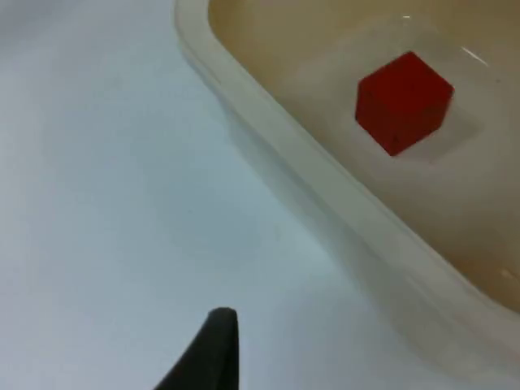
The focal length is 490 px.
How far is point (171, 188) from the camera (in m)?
0.412
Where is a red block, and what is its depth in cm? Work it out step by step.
Location: (403, 99)
Edges: (370, 133), (434, 71)
Apparent size = sqrt((434 - 370)^2 + (133 - 71)^2) = 89 px
Physical size: about 6.5 cm
Distance = focal length * physical size / apparent size = 490 * 6.5 / 89 = 35.8 cm
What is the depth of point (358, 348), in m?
0.337
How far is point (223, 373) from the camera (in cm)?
8.2
